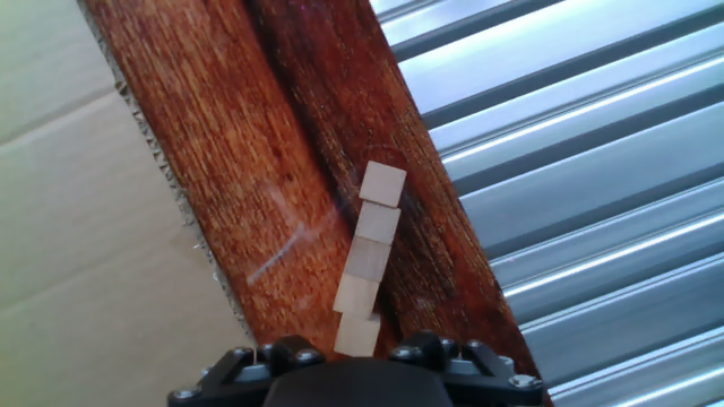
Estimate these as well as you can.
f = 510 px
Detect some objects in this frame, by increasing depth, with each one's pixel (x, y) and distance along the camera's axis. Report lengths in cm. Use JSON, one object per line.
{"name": "light wooden block", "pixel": [382, 184], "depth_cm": 25.5}
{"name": "light wooden block", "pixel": [377, 223], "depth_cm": 25.8}
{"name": "light wooden block", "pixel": [355, 295], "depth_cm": 25.8}
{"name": "light wooden block", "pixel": [356, 336], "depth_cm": 25.8}
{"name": "light wooden block", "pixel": [367, 259], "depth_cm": 25.9}
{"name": "brown cardboard sheet", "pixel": [102, 304], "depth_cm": 27.1}
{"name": "reddish brown wooden board", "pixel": [270, 114], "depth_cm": 27.4}

